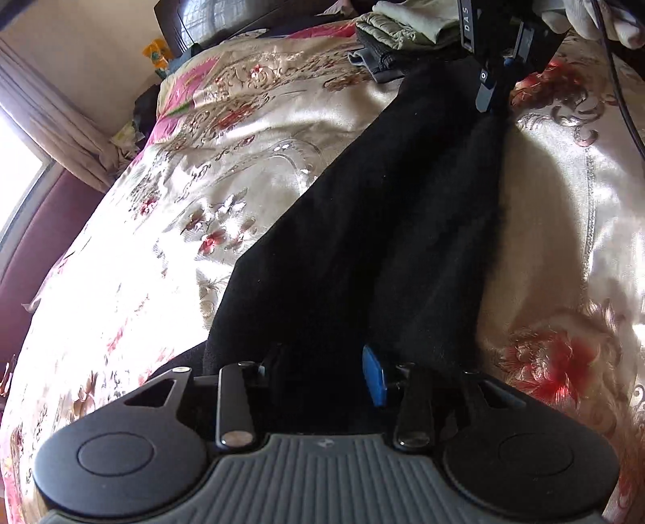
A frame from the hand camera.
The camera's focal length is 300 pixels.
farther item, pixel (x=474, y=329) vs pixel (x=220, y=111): pixel (x=220, y=111)
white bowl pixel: white bowl not found
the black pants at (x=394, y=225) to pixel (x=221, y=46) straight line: 90.7 centimetres
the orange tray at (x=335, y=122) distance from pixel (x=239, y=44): no orange tray in this image
